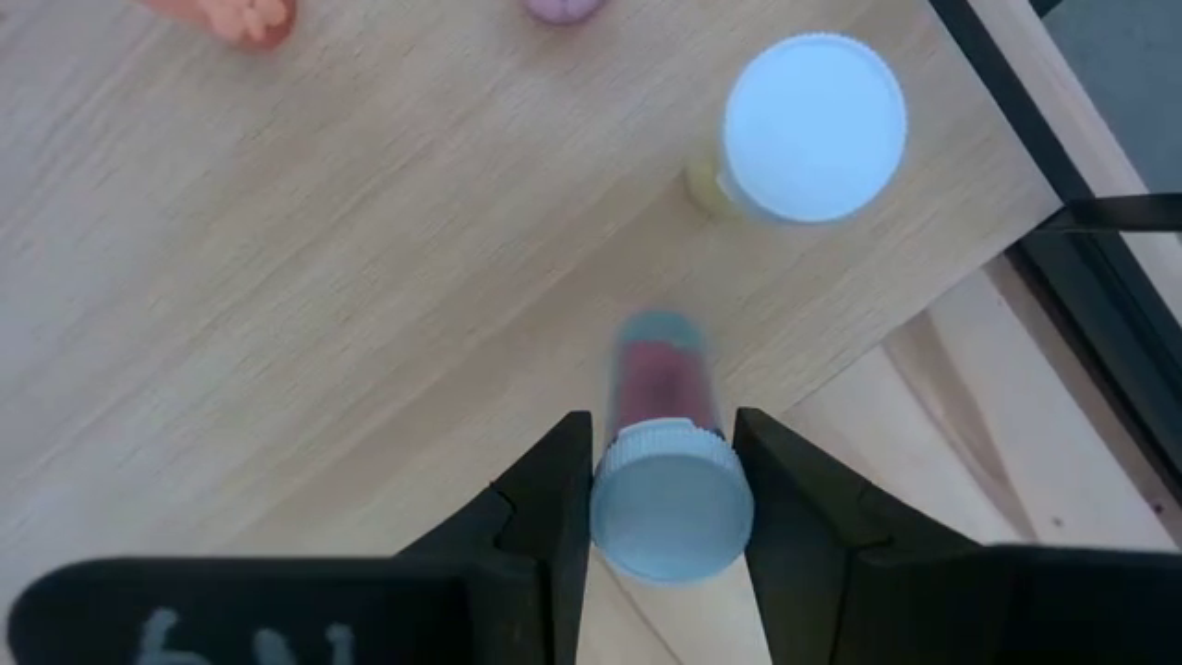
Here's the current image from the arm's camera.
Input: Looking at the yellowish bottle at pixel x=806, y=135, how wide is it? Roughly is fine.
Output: 26 mm
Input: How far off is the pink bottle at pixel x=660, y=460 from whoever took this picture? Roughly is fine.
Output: 88 mm
